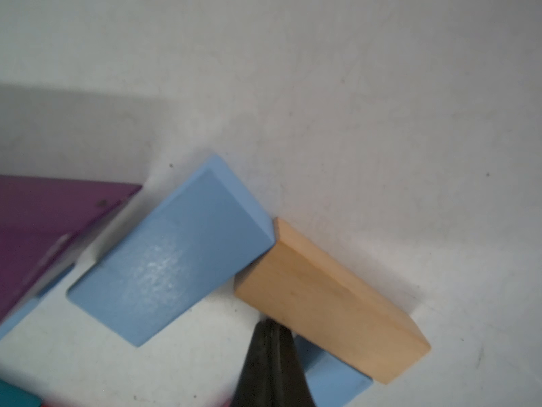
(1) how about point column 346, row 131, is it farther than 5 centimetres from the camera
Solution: yes
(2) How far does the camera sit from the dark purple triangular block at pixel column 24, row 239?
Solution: around 4.7 centimetres
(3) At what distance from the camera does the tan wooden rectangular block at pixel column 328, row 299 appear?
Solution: around 7.3 centimetres
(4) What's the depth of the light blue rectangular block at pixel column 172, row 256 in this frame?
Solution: around 6.5 centimetres
